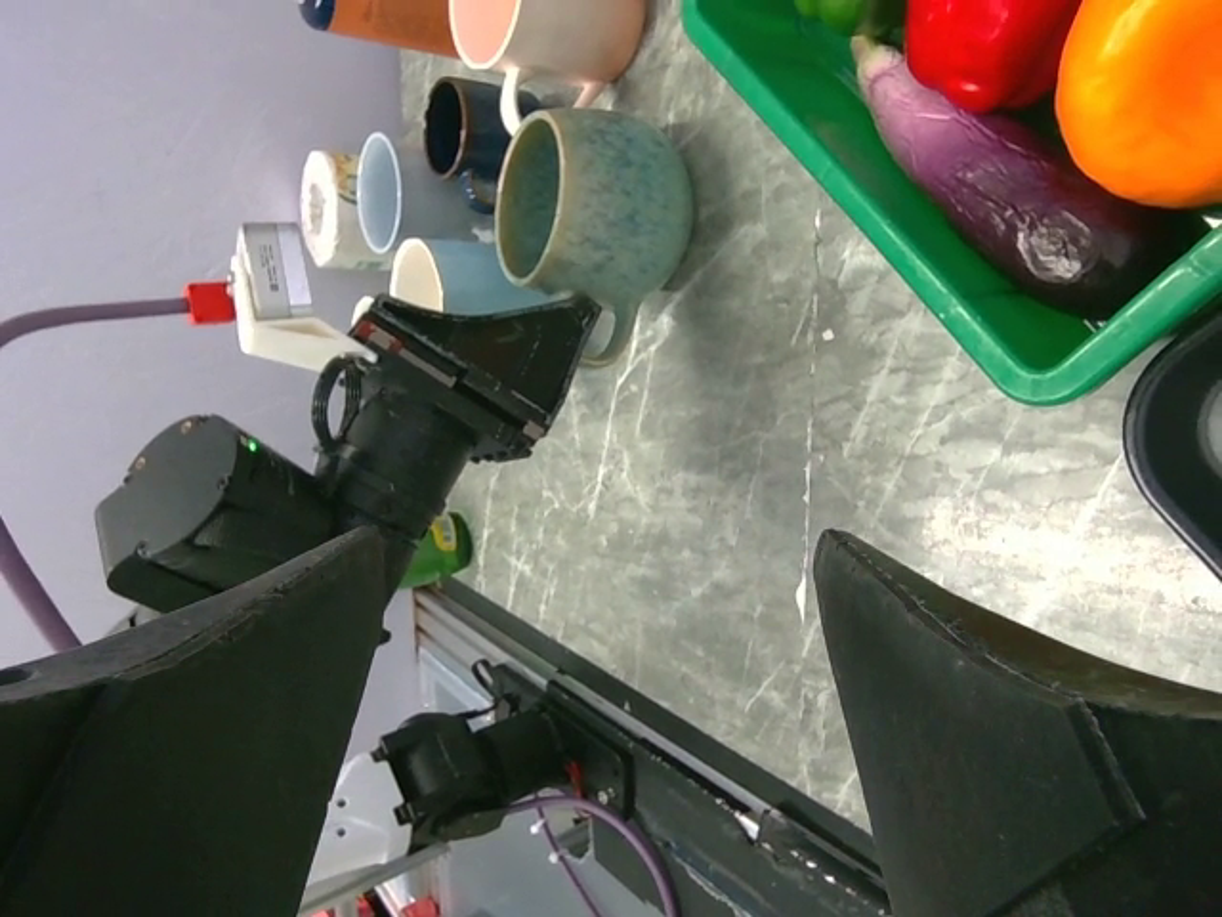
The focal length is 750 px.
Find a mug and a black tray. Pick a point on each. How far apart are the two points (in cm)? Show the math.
Mug: at (596, 209), depth ≈ 37.8 cm
Black tray: at (1173, 419), depth ≈ 24.8 cm
Gap in the image plane ≈ 22.7 cm
Depth gap = 37.8 - 24.8 = 13.0 cm
Distance = sqrt(gap in the image plane^2 + depth gap^2) = sqrt(22.7^2 + 13.0^2) = 26.2 cm
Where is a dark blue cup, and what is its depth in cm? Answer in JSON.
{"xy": [464, 128], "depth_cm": 47.0}
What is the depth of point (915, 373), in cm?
33.5
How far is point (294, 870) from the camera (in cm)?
11.0
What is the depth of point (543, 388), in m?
0.364
